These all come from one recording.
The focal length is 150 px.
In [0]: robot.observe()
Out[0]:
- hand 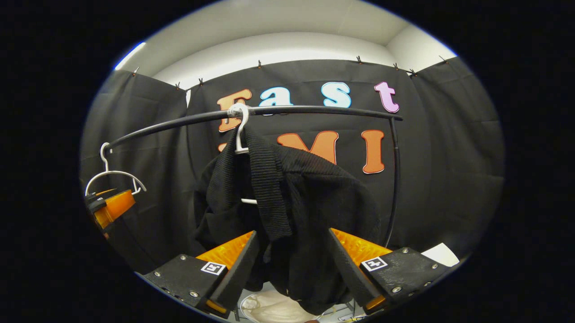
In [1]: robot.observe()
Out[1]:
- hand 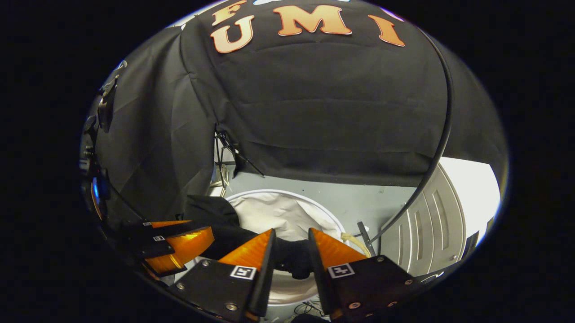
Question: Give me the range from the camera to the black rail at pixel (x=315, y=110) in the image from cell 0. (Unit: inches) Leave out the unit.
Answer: 11

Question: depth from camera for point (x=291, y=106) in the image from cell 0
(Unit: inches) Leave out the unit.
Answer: 10

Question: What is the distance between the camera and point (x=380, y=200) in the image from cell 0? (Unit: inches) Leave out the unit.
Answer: 34

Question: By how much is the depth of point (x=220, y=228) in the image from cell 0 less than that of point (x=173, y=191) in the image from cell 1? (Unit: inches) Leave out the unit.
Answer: 18

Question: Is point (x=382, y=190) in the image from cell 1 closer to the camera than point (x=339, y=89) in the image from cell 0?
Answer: no

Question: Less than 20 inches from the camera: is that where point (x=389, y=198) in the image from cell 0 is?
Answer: no

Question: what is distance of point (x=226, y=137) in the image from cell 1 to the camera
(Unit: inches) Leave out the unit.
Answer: 40

